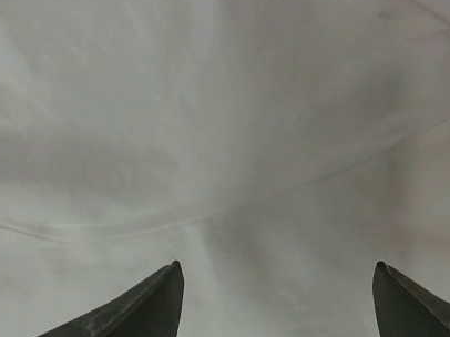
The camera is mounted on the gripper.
Prompt: Is the fingertip distance to the cloth seen at (259, 118) shorter than 9 centimetres?
Response: Yes.

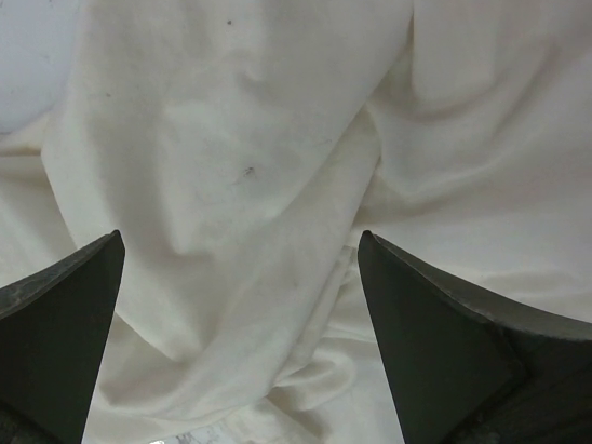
Prompt: Is the fingertip distance to the cloth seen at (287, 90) shorter than 5 centimetres?
Response: No.

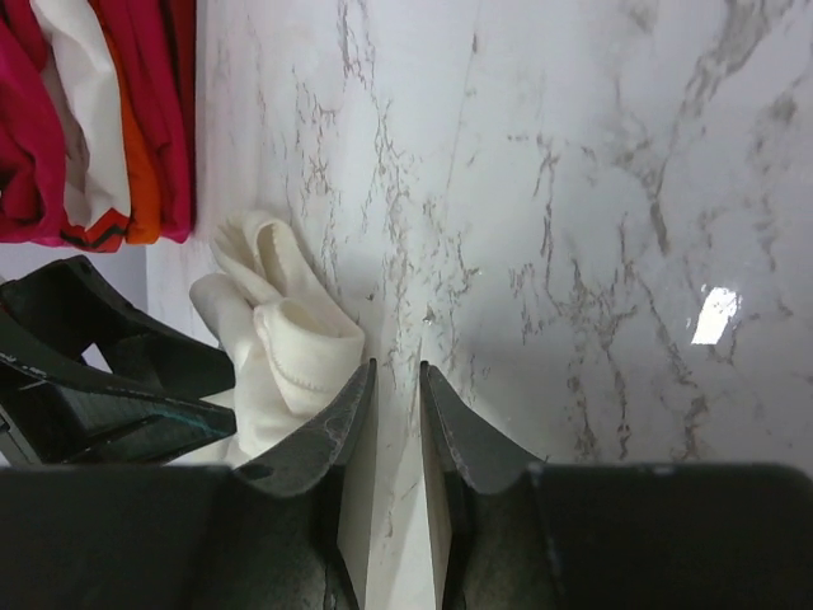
Prompt: Is the fingertip distance to the cloth seen at (292, 346) shorter than 20 centimetres?
Response: Yes.

